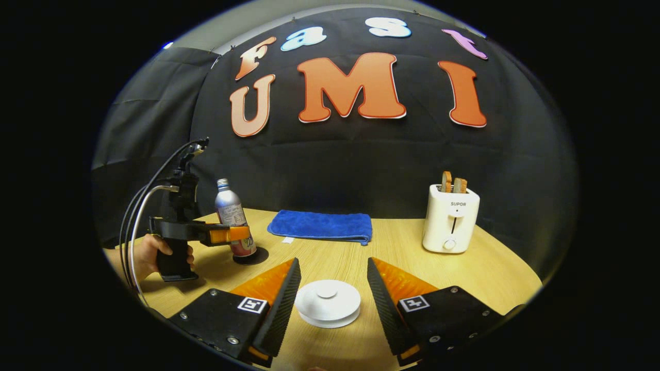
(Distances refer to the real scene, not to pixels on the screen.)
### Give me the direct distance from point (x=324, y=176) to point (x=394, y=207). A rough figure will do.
287 millimetres

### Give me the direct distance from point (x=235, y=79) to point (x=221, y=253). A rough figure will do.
884 millimetres

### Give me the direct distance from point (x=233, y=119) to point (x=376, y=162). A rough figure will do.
685 millimetres

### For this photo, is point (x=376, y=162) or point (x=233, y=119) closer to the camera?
Point (x=376, y=162)

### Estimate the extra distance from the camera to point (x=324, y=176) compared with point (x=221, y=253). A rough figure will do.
260 millimetres

